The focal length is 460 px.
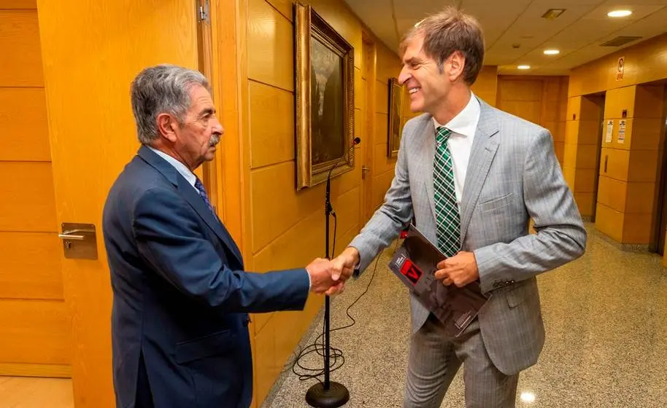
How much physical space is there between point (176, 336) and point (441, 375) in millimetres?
876

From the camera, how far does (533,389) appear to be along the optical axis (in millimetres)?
2645

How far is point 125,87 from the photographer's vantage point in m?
1.83

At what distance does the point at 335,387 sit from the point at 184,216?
1808mm

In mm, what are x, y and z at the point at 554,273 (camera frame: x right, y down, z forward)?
(2292, 724, 4762)

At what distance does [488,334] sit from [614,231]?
19.5 feet

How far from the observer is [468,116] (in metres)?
1.37

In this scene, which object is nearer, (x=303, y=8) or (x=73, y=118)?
(x=73, y=118)

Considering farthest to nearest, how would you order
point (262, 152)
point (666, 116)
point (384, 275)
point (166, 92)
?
point (666, 116)
point (384, 275)
point (262, 152)
point (166, 92)

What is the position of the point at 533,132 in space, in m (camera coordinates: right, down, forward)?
(0.55, -0.20, 1.25)

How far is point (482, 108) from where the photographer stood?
138 cm

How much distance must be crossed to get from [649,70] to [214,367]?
6255 mm

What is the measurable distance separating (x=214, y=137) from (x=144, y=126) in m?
0.19

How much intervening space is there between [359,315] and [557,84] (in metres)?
8.37

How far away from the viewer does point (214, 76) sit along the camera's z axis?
6.40 ft

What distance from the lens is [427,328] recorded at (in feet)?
4.95

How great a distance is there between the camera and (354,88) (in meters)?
4.33

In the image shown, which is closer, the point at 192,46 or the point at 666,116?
the point at 192,46

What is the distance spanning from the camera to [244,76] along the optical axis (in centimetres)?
202

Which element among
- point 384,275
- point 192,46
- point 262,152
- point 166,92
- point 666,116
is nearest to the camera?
point 166,92

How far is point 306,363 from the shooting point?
2949 millimetres

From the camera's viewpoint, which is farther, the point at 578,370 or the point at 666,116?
the point at 666,116

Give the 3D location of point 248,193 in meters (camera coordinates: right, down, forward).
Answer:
(-0.39, -0.05, 2.12)
